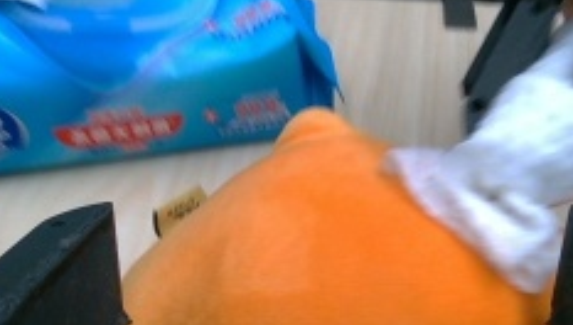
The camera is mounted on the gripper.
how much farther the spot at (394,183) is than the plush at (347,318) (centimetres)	2.1
